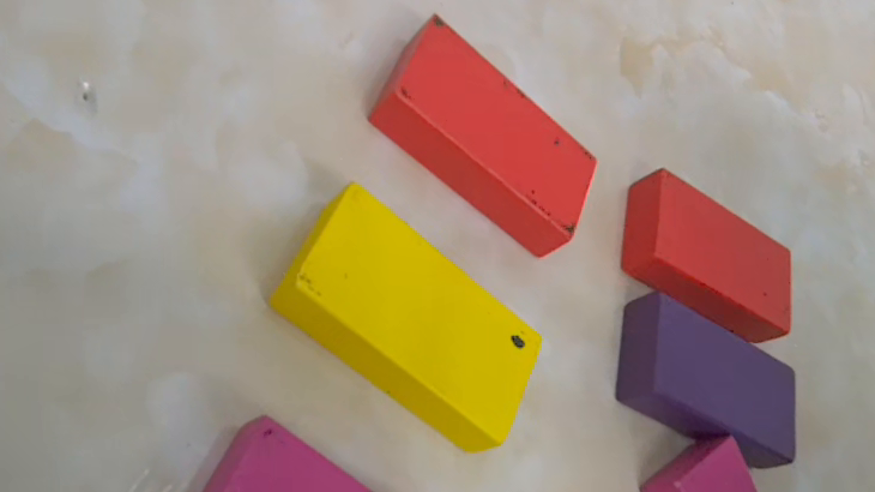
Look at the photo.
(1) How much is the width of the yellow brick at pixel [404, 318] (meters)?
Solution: Somewhere near 0.032 meters.
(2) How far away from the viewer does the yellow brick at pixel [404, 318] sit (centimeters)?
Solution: Roughly 18.0 centimeters.
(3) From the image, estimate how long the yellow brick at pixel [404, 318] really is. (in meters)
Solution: It's about 0.061 meters long.
